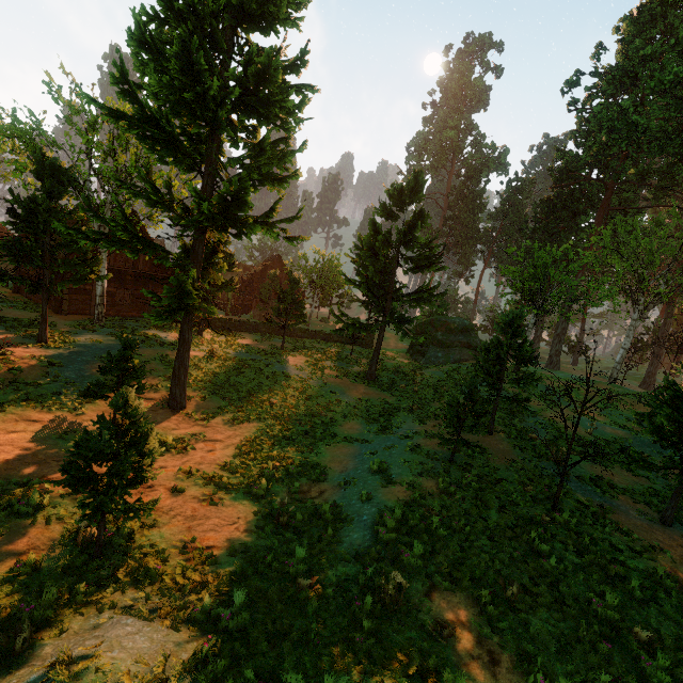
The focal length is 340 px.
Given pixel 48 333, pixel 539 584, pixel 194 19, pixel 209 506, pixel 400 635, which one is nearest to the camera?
pixel 400 635

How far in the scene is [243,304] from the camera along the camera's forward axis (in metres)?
41.5

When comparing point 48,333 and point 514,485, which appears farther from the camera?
point 48,333

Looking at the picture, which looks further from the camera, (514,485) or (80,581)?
(514,485)

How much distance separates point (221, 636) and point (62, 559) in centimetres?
413

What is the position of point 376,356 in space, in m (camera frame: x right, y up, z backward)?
(2.48, -1.11, -24.39)

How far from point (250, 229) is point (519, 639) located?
1341 cm

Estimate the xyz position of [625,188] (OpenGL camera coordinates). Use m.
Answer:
(34.12, 18.37, -40.97)

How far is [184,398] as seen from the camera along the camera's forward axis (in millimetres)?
15609

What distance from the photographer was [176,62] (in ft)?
33.6

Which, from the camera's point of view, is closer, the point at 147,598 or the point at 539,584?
the point at 147,598

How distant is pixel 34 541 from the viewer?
7230 millimetres

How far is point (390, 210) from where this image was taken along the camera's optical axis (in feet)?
71.0

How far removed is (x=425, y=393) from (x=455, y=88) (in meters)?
64.6

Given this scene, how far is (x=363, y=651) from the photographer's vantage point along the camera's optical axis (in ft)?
18.4

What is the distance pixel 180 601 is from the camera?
6191 millimetres

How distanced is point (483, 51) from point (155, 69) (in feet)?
248

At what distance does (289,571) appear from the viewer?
24.8ft

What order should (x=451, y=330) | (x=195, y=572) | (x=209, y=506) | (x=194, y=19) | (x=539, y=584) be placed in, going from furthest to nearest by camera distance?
(x=451, y=330)
(x=194, y=19)
(x=209, y=506)
(x=539, y=584)
(x=195, y=572)

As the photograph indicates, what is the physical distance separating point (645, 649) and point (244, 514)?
30.5 feet

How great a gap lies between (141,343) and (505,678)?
863 inches

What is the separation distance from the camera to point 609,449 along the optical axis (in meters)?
17.1

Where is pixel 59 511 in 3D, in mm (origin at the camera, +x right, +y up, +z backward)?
(-6787, -4093, -8211)
